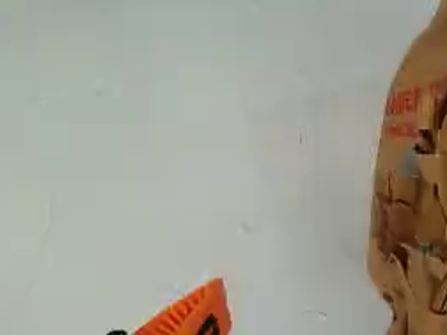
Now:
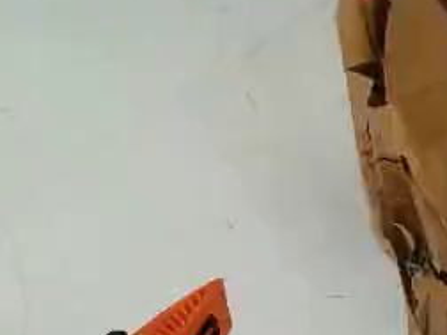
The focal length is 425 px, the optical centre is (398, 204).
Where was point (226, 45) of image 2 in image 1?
[291, 97]
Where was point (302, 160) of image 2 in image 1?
[322, 195]
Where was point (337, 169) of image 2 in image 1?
[348, 209]
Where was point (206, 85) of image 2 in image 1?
[266, 122]
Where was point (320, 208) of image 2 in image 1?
[325, 236]
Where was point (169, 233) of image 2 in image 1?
[194, 228]
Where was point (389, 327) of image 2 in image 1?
out of view
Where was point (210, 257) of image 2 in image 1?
[221, 257]
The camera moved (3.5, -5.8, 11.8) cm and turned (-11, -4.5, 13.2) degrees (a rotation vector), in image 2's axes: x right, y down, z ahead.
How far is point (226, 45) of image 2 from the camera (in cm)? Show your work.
Same point in image 1: (291, 97)
Lens distortion: small
With the camera's turn undone = (291, 97) rotated by (11, 4.5, -13.2) degrees = (288, 34)
Shift in x = 288 - 226 = 62 px
Pixels from centre = 288 - 398 = -110 px
Depth = (focal length · move right - pixels from centre · move ahead) / shift = (425 · 3.5 - (-110) · 11.8) / 62 = (1487.5 - (-1298)) / 62 = 2785.5 / 62 = 44.9 cm
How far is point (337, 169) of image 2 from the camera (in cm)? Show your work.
Same point in image 1: (348, 209)
Lens distortion: small
With the camera's turn undone = (348, 209) rotated by (11, 4.5, -13.2) degrees = (374, 135)
Shift in x = 374 - 337 = 37 px
Pixels from centre = 374 - 398 = -24 px
Depth = (focal length · move right - pixels from centre · move ahead) / shift = (425 · 3.5 - (-24) · 11.8) / 37 = (1487.5 - (-283.2)) / 37 = 1770.7 / 37 = 47.9 cm
